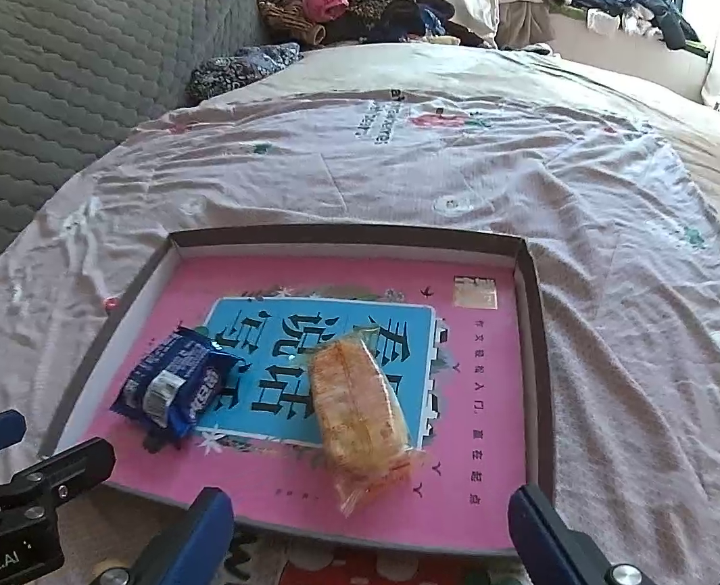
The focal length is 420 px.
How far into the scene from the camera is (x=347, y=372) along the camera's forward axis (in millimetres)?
223

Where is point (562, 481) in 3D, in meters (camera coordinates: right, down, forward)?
(0.113, 0.100, 0.192)

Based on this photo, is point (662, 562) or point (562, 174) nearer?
point (662, 562)

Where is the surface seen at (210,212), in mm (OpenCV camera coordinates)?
(-159, -92, 423)

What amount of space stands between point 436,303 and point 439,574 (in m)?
0.183

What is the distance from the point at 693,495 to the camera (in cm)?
16.1

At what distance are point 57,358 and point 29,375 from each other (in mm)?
38

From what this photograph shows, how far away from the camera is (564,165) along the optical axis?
1.443ft

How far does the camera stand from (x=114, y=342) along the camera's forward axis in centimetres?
28.5

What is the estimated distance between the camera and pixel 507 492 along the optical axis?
186 millimetres

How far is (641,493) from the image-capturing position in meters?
0.172

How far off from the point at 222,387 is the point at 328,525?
11.6cm

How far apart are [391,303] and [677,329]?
0.228 meters

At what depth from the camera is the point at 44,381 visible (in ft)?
0.936

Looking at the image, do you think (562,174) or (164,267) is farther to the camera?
(562,174)

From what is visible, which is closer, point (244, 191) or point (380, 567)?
point (380, 567)

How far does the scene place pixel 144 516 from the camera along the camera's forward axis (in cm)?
20.0

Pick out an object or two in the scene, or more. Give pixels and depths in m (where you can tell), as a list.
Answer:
- blue snack packet [175, 385]: 0.231 m
- shallow pink-lined box tray [533, 381]: 0.226 m
- grey headboard [6, 111]
- clear-wrapped orange cracker pack [357, 415]
